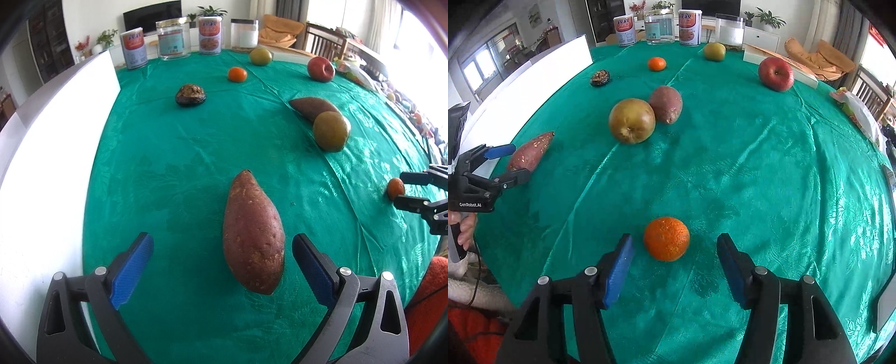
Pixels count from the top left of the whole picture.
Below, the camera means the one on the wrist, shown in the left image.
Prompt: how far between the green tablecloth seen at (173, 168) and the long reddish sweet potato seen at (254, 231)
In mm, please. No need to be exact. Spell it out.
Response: one hundred three millimetres

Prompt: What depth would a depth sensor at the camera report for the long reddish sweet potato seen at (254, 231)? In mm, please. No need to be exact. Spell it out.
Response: ninety-seven millimetres

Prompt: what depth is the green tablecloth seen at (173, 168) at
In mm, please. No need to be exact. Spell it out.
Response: one hundred sixty-three millimetres

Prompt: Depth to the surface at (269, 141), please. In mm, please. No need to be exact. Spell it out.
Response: one hundred eighty-four millimetres

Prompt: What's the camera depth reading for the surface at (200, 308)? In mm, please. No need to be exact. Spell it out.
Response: ninety-nine millimetres

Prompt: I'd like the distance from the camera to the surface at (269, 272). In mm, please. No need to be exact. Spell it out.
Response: eighty-five millimetres

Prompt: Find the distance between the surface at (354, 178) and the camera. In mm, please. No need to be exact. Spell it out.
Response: one hundred fifty-nine millimetres

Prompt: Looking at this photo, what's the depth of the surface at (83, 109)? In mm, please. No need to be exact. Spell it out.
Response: one hundred forty-seven millimetres

